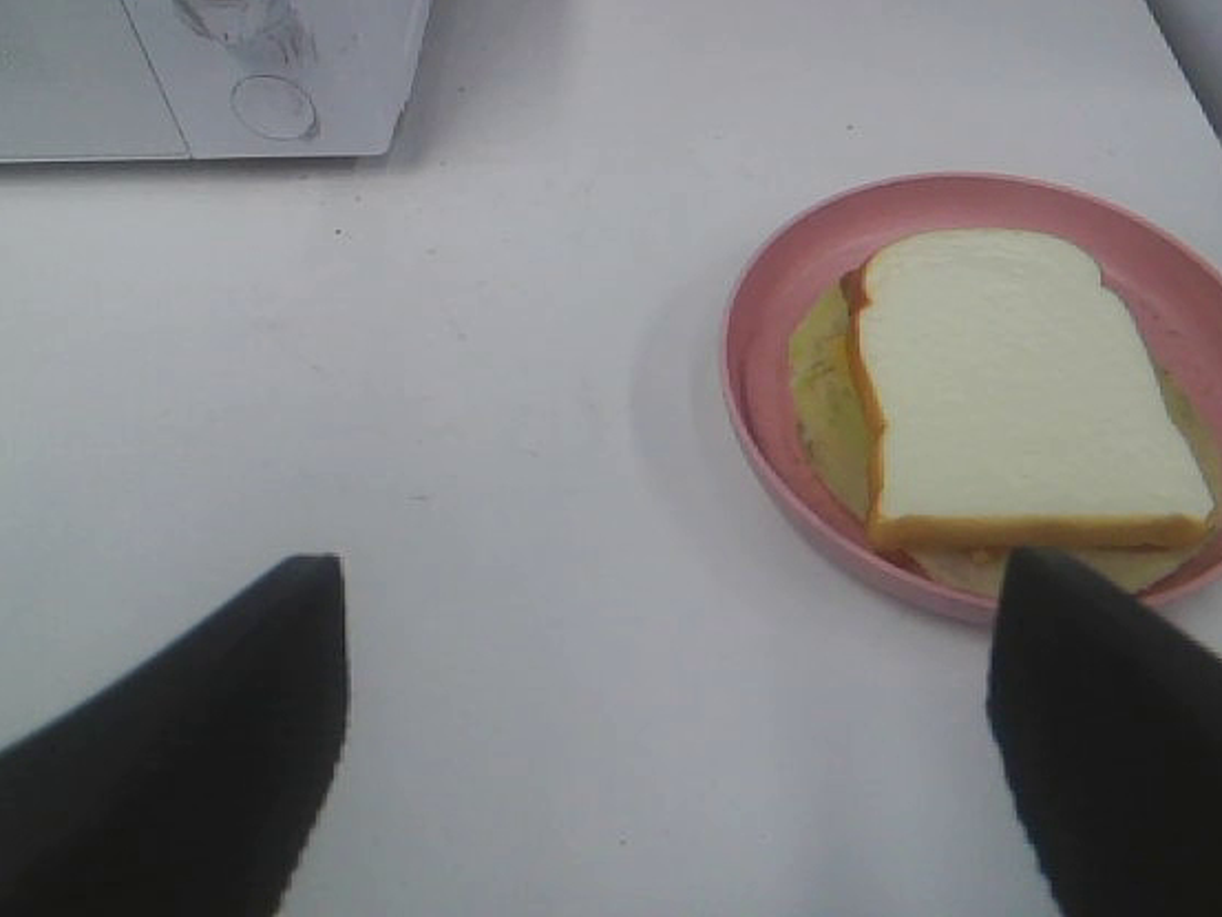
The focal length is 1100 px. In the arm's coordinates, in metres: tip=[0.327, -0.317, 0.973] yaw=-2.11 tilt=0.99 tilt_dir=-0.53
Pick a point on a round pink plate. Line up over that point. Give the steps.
Round pink plate: pixel (741, 359)
Spot straight below the gripper: below the image
Error right in the image ≈ 0.033 m
Error up in the image ≈ 0.205 m
Image right, in the arm's axes = (cos(yaw), sin(yaw)) = (cos(-2.11), sin(-2.11)) = (-0.513, -0.858)
Image up, in the arm's axes = (-sin(yaw), cos(yaw)) = (0.858, -0.513)
Move = error right × image right + error up × image up = 0.033 × (-0.513, -0.858) + 0.205 × (0.858, -0.513) = (0.159, -0.133) m
New position = tip + move = (0.327, -0.317) + (0.159, -0.133) = (0.486, -0.450) m
Distance to move = √(0.159² + (-0.133)²) = 0.207 m
Lined up to begin with (within 0.02 m)? 0.207 ≥ 0.02, so no
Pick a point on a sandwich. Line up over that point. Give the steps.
Sandwich: pixel (1024, 387)
Spot straight below the gripper: below the image
Error right in the image ≈ 0.127 m
Error up in the image ≈ 0.167 m
Image right, in the arm's axes = (cos(yaw), sin(yaw)) = (cos(-2.11), sin(-2.11)) = (-0.513, -0.858)
Image up, in the arm's axes = (-sin(yaw), cos(yaw)) = (0.858, -0.513)
Move = error right × image right + error up × image up = 0.127 × (-0.513, -0.858) + 0.167 × (0.858, -0.513) = (0.078, -0.195) m
New position = tip + move = (0.327, -0.317) + (0.078, -0.195) = (0.405, -0.512) m
Distance to move = √(0.078² + (-0.195)²) = 0.210 m
Lined up to begin with (within 0.02 m)? 0.210 ≥ 0.02, so no
